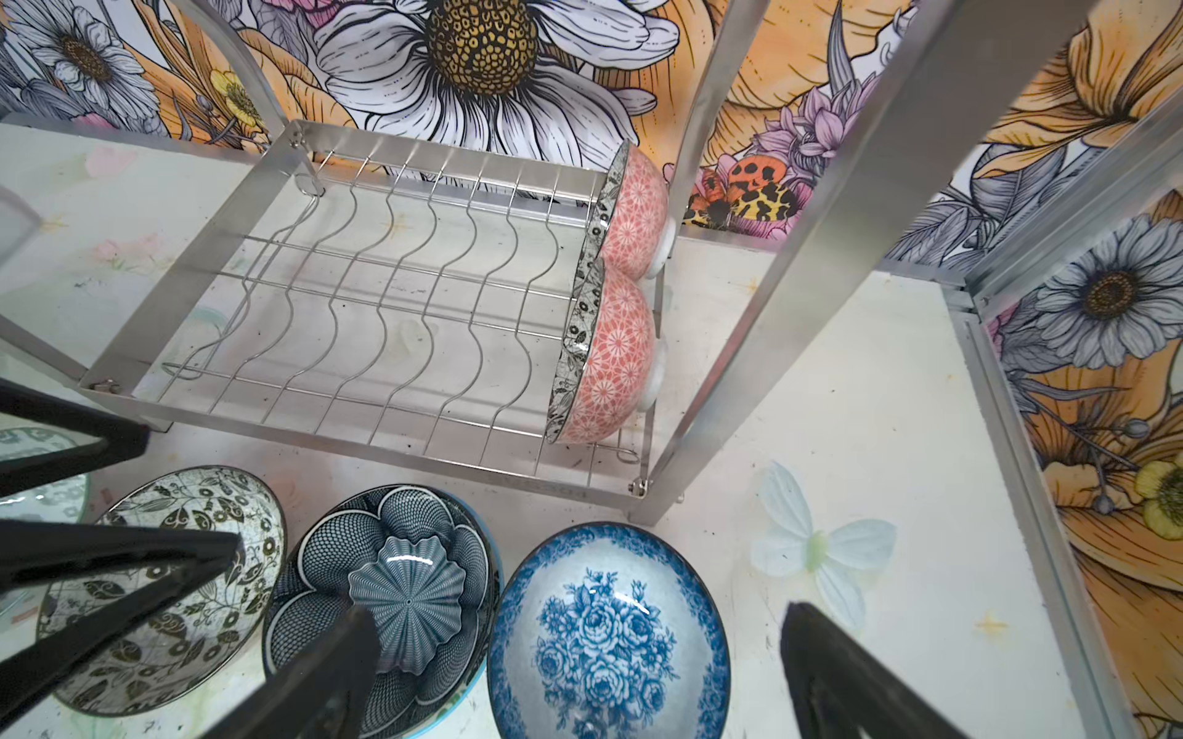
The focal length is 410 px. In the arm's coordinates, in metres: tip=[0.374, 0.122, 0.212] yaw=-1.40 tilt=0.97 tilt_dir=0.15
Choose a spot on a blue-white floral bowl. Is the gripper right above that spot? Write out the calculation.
Blue-white floral bowl: pixel (601, 633)
Going straight down, the gripper lands at: (563, 633)
Offset right in the picture ≈ 0.023 m
Offset up in the picture ≈ 0.000 m
Picture right, in the arm's axes = (cos(yaw), sin(yaw)) = (cos(-1.40), sin(-1.40)) = (0.170, -0.985)
Picture up, in the arm's axes = (-sin(yaw), cos(yaw)) = (0.985, 0.170)
Move = offset right × picture right + offset up × picture up = 0.023 × (0.170, -0.985) + 0.000 × (0.985, 0.170) = (0.004, -0.023) m
New position = tip + move = (0.374, 0.122) + (0.004, -0.023) = (0.378, 0.099) m
Length of the move = √(0.004² + (-0.023)²) = 0.023 m
Lined up (within 0.02 m)? 0.023 ≥ 0.02, so no
